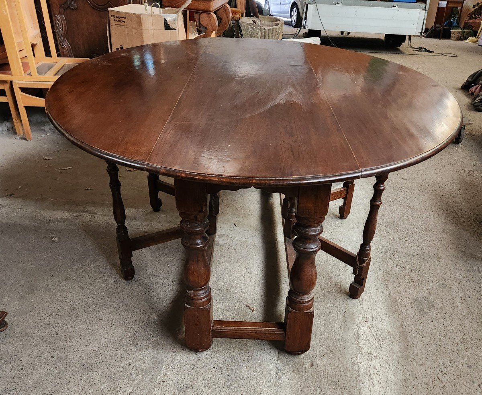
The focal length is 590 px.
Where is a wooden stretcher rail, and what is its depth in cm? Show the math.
Location: (248, 330)
Opposite edges: (211, 328), (283, 331)
Size in pixels = √((283 - 211)² + (331 - 328)²) = 72 px
Physical size ≈ 28.6 cm
Distance = focal length · physical size / size in pixels = 590 · 28.6 / 72 = 234.4 cm
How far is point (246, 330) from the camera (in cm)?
231.3
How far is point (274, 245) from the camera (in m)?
3.107
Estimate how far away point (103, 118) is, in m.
1.963
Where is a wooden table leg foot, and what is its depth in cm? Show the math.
Location: (196, 263)
Opposite edges: (190, 182), (200, 350)
Size in pixels = √((200 - 190)² + (350 - 182)²) = 168 px
Physical size ≈ 62.6 cm
Distance = focal length · physical size / size in pixels = 590 · 62.6 / 168 = 219.8 cm
